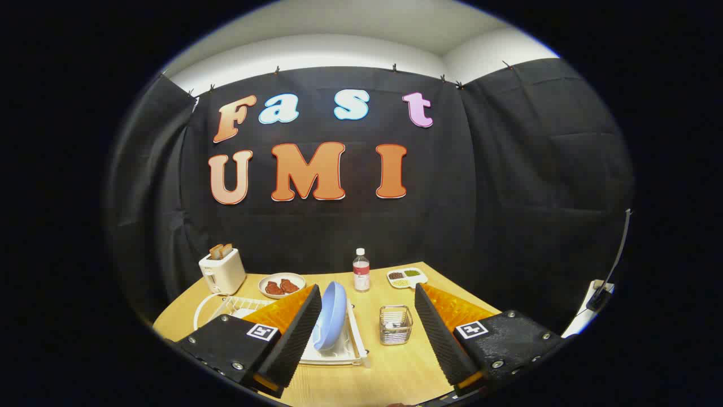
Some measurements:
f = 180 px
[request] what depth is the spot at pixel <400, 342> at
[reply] 0.299 metres.
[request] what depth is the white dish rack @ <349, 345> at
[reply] 0.323 metres.
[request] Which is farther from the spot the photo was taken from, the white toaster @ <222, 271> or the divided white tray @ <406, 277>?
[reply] The divided white tray.
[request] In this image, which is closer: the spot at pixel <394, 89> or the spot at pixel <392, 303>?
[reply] The spot at pixel <392, 303>.
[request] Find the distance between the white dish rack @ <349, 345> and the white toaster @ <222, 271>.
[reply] 0.484 metres.
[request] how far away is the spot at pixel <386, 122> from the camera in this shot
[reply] 0.823 metres.
